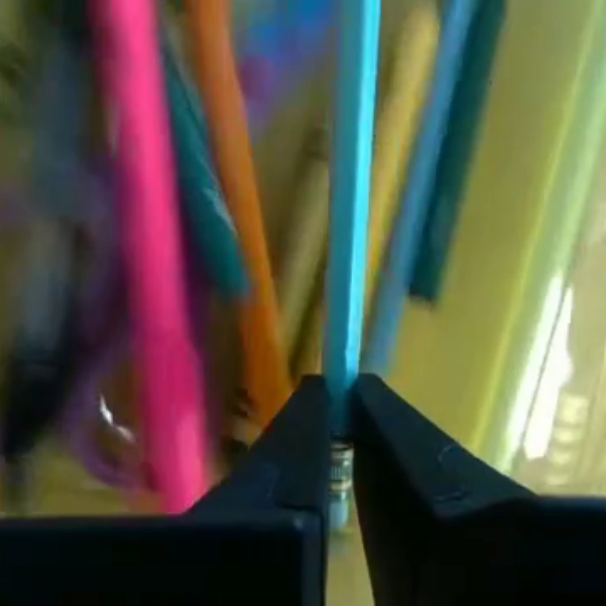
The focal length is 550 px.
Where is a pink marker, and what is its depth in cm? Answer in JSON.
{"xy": [133, 49], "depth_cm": 10.4}
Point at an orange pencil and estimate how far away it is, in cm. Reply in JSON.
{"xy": [268, 386], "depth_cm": 12.1}
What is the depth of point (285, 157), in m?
0.130
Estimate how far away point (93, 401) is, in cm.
11.9
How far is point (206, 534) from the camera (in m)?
0.035
